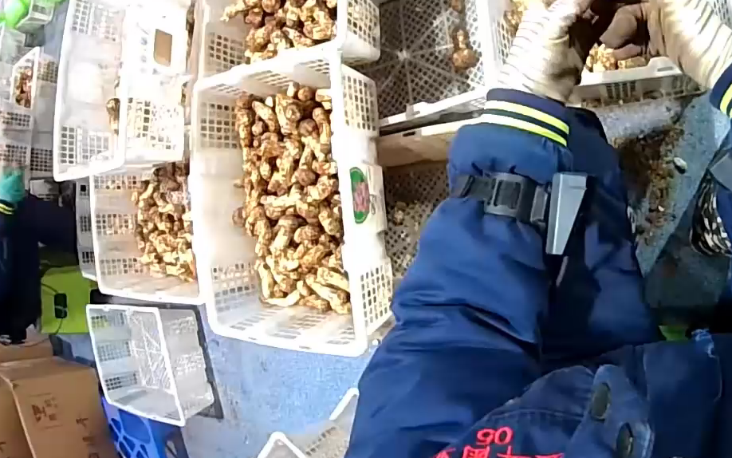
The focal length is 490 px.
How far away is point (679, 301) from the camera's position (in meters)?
0.773

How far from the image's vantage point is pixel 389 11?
103.6cm

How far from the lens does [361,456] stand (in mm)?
298

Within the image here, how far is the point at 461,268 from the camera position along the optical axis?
1.212 ft

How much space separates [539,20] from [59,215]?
200.4cm

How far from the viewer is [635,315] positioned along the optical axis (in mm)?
432

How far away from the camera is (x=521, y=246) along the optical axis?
375 mm

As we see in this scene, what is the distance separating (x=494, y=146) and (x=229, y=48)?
0.760 m

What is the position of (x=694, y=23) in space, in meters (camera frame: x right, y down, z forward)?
(0.265, -0.162, 0.306)

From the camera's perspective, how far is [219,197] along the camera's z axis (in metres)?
0.939

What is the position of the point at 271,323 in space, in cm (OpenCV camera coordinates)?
(-18.5, 18.2, 91.4)

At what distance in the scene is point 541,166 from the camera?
372mm

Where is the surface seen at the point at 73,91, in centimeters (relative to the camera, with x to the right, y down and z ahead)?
(-72.6, -28.1, 99.6)

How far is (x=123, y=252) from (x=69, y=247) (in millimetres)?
694

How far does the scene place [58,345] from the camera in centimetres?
207.7
